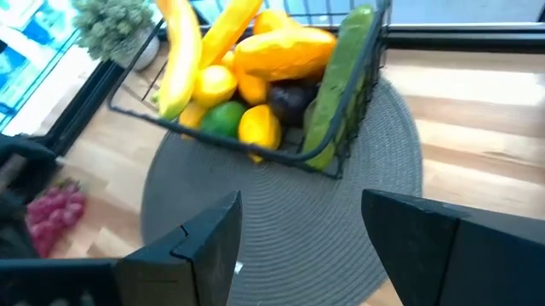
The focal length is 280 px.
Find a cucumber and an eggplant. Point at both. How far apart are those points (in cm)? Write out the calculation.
Cucumber: pixel (354, 28), depth: about 25.6 cm
Eggplant: pixel (292, 93), depth: about 30.9 cm
Offset in the image plane: about 7.4 cm
Depth offset = 30.9 - 25.6 = 5.3 cm
Total distance = sqrt(offset in the image plane^2 + depth offset^2) = sqrt(7.4^2 + 5.3^2) = 9.1 cm
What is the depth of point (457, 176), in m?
0.262
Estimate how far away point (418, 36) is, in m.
0.329
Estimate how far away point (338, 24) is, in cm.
38.7
